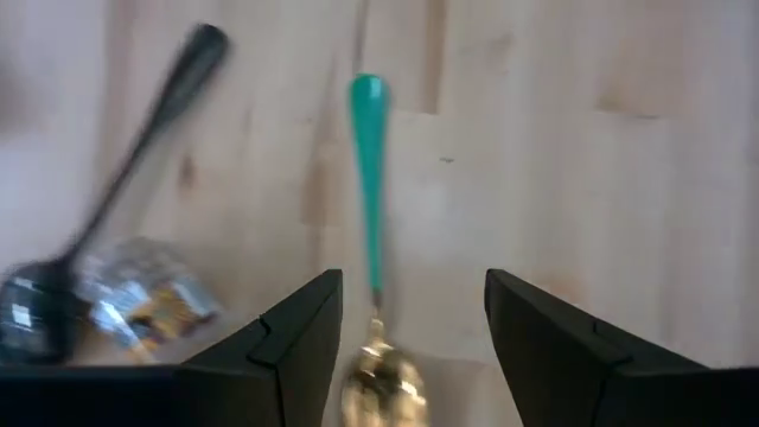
Query: Moving the spoon at (40, 306) toward the green handle at (370, 90): is that a move to the left or to the right in this view?
Result: Right.
Query: Quick question: up or down in the image to get the gripper away from the green handle at (370, 90)?
Result: Down.
Query: Gripper should back off from the spoon at (40, 306). Down or up in the image?
Result: Up.
